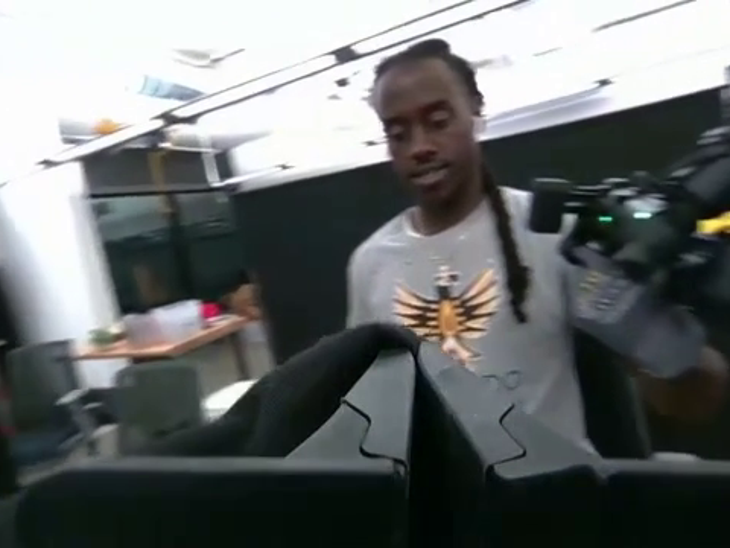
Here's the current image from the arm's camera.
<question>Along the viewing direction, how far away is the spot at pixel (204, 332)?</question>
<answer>~3139 millimeters</answer>
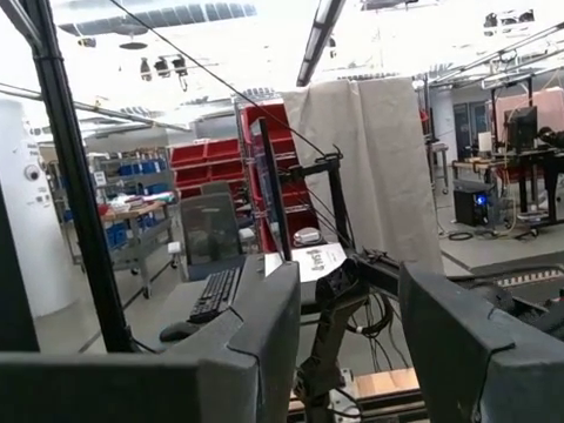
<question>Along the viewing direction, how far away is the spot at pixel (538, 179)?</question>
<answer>~4761 millimeters</answer>
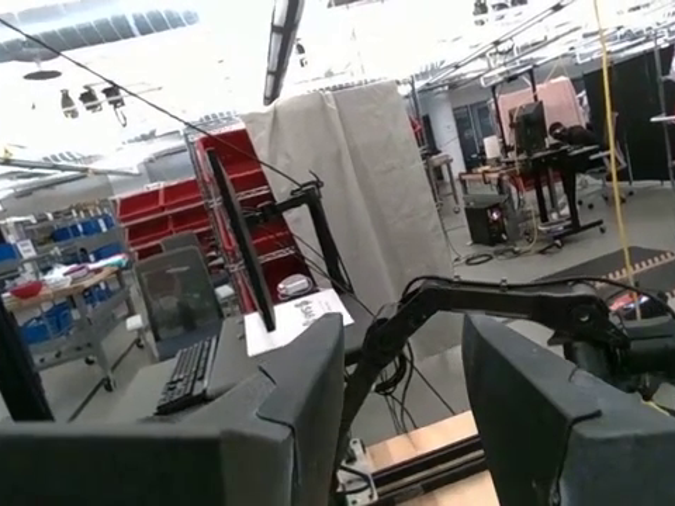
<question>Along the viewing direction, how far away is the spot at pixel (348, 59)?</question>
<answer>~5005 millimeters</answer>
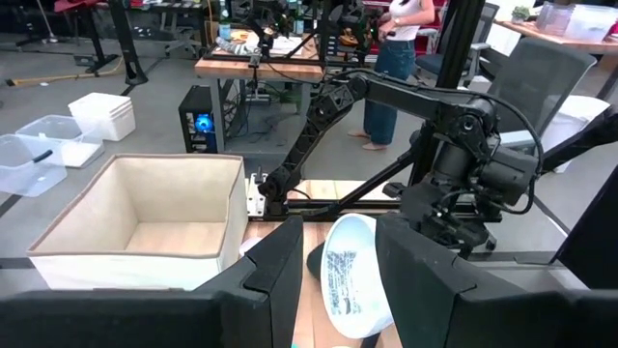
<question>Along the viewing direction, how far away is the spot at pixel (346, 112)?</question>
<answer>~570 millimeters</answer>
